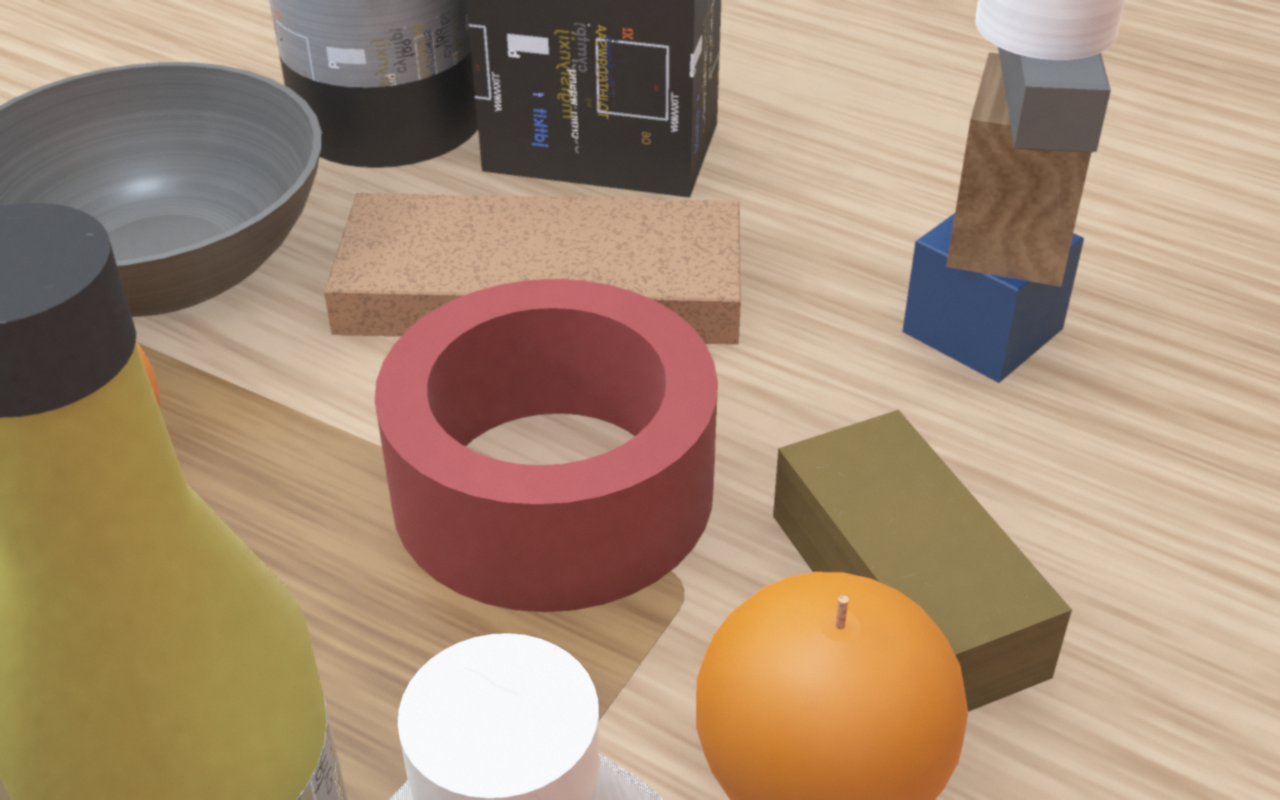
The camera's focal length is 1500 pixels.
Q: In this image, which is closer: the block @ (x=1013, y=196) or the surface at (x=19, y=790)?
A: The surface at (x=19, y=790)
Q: What's the z-distance of the bowl @ (x=167, y=170) from the camera? Measure in cm.
A: About 63.3 centimetres
Q: depth of the surface at (x=89, y=12)
Measure in cm.
A: About 76.9 centimetres
Q: how far the bowl @ (x=167, y=170) from the block @ (x=1013, y=196)
Measure in cm.
A: About 35.0 centimetres
